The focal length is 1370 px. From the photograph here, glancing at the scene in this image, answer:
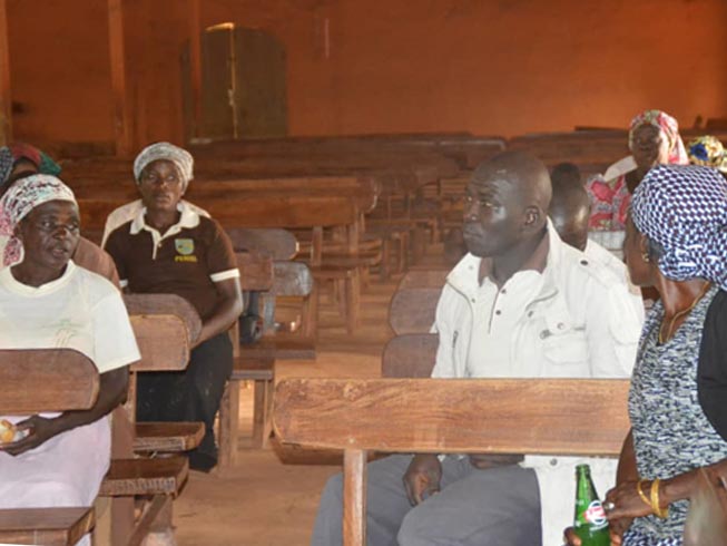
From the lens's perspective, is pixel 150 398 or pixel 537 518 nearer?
pixel 537 518

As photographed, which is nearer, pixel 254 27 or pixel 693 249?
pixel 693 249

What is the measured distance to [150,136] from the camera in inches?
784

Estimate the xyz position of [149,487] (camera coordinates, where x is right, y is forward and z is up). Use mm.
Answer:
(-569, 3648, -570)

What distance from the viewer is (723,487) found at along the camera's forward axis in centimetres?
221

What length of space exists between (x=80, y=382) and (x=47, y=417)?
33 centimetres

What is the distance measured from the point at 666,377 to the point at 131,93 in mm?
17692

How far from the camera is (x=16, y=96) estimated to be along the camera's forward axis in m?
19.0

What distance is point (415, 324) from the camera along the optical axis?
14.6 feet

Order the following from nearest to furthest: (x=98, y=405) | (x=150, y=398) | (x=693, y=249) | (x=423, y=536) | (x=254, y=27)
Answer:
1. (x=693, y=249)
2. (x=423, y=536)
3. (x=98, y=405)
4. (x=150, y=398)
5. (x=254, y=27)

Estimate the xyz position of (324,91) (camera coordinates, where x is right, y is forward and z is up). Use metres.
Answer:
(-0.58, 20.42, 2.69)

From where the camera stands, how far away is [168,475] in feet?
12.1

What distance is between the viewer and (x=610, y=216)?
6586 mm

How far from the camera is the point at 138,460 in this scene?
3.88 metres

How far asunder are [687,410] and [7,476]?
70.8 inches

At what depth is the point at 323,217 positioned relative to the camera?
8242 millimetres

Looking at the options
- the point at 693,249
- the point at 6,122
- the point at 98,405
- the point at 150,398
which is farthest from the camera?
the point at 6,122

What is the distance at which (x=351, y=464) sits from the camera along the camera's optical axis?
279 centimetres

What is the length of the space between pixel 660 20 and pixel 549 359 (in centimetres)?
1756

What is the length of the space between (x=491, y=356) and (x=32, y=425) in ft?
3.87

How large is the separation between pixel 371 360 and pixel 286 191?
1.79m

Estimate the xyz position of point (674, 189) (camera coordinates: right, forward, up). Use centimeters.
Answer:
(55, 242, 15)

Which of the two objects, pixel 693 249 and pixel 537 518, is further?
pixel 537 518
